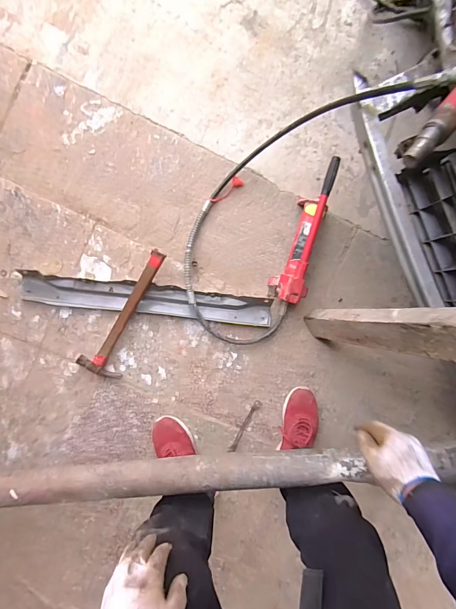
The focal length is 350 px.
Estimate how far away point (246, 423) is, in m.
1.040
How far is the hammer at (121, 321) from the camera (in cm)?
96.3
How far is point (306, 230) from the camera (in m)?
0.899
